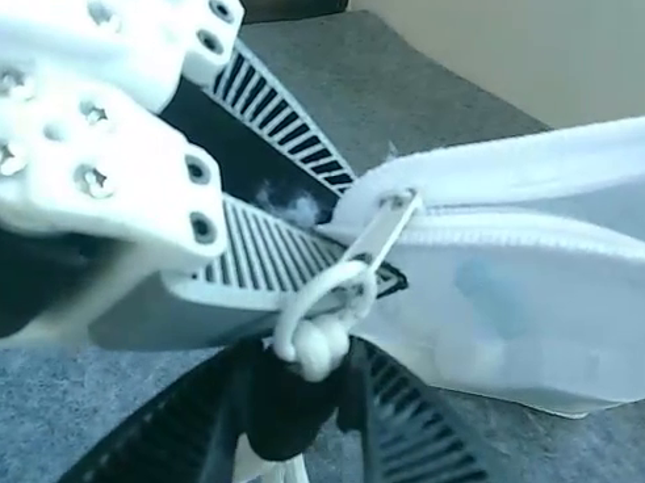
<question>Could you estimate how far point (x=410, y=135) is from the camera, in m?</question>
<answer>0.531 m</answer>
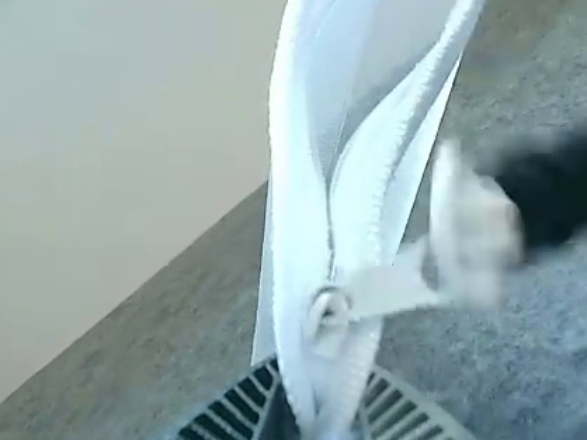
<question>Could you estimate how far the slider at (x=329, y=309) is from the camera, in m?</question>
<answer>0.116 m</answer>
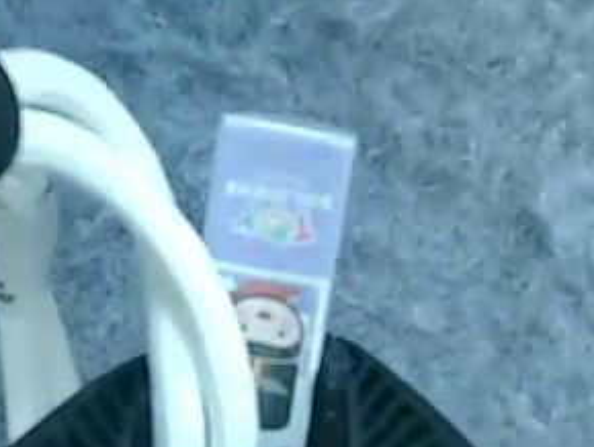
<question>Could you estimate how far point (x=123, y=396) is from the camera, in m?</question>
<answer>0.118 m</answer>
